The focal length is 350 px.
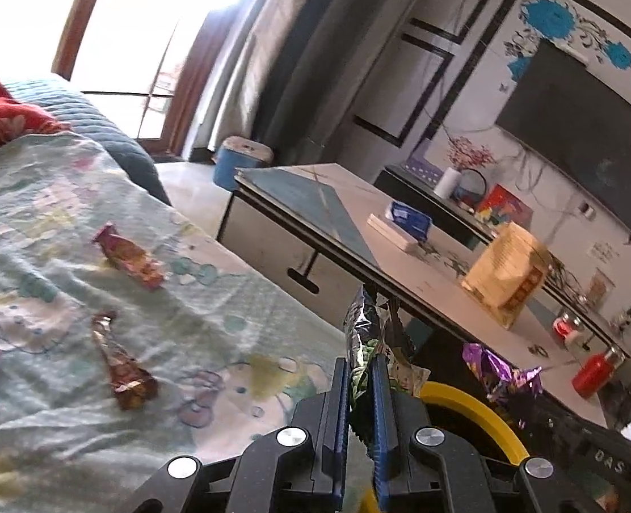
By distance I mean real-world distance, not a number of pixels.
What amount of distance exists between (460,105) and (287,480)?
2.45m

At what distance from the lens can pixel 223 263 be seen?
1.080 ft

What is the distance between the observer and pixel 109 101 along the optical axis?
145.7cm

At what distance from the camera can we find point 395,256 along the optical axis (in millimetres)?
916

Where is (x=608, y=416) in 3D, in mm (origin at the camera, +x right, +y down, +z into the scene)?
(2030, 1090, 1601)

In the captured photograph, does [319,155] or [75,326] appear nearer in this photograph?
[75,326]

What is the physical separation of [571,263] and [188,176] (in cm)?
242.8

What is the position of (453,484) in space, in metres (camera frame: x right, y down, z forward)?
(0.026, 0.044, 0.053)

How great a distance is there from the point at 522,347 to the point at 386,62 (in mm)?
2169

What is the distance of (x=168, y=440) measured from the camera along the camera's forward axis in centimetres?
16.6

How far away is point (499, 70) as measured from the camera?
1.85m

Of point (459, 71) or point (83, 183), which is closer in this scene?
point (83, 183)

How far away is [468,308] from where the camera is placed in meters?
0.84

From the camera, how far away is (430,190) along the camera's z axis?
2.03m

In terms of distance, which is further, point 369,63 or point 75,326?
point 369,63

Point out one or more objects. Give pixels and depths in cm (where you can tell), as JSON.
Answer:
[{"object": "loose red wrapper", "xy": [130, 264], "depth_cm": 25.8}, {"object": "bed", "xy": [45, 324]}, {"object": "green-black snack bag", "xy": [369, 324], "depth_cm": 13.2}]

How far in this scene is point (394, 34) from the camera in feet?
6.28

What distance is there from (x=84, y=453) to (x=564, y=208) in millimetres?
2439
